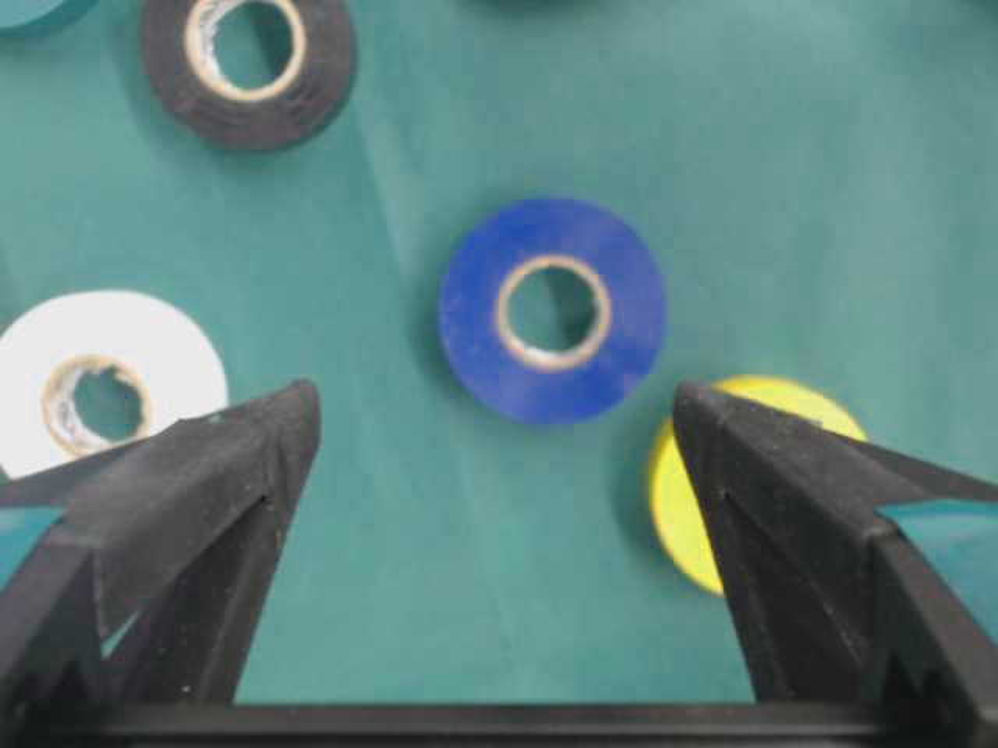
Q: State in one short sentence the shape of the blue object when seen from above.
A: It is a round ring with a circular hole in the middle.
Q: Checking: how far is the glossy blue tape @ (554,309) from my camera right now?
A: around 343 millimetres
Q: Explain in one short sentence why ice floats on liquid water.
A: Ice floats because water expands as it freezes, making ice less dense than liquid water.
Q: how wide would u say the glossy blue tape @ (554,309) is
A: around 75 millimetres
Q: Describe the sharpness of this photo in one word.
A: Blurry
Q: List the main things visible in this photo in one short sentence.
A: There are black, white, blue and yellow rolls of tape on a green surface, with dark gripper fingers in front.
